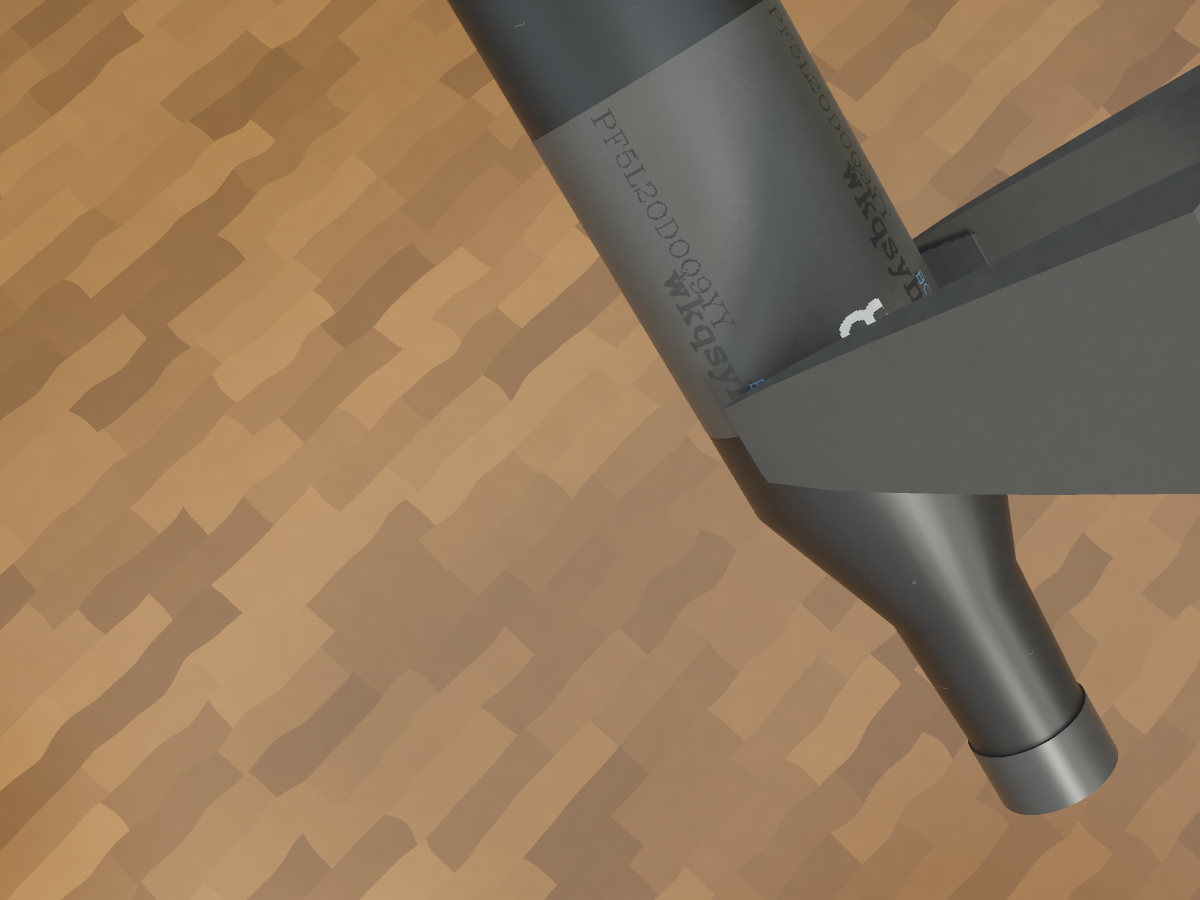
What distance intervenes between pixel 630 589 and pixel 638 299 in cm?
116.6

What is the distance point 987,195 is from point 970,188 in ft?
4.430

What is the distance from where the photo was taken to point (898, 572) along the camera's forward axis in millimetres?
334

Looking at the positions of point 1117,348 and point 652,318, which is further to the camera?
point 652,318

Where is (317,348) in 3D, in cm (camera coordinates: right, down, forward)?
(-28.7, -10.3, 156.4)

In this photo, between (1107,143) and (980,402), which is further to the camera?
(1107,143)

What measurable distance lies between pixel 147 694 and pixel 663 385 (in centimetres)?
58.0

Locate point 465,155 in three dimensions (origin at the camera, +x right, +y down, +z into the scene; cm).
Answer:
(-14.3, -31.4, 164.1)

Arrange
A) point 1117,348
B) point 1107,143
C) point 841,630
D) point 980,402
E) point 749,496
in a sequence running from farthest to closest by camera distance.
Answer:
1. point 841,630
2. point 749,496
3. point 1107,143
4. point 980,402
5. point 1117,348

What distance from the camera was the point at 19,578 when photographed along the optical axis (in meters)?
1.479

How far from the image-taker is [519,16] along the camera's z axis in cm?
30.3

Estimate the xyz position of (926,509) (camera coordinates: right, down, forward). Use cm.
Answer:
(6.9, 1.3, 32.5)

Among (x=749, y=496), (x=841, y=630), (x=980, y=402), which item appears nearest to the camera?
(x=980, y=402)

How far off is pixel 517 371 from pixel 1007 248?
123.3 cm

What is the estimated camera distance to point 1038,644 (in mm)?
348

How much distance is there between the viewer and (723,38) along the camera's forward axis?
0.989ft

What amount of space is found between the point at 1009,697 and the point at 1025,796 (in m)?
0.027

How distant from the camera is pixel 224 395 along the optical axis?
1.545 metres

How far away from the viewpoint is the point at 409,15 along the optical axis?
1.701m

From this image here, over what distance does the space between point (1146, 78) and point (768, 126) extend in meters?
1.526

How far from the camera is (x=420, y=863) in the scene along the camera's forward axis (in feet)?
4.568

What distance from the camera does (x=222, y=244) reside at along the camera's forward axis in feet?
5.258

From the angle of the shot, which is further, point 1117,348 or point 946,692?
point 946,692
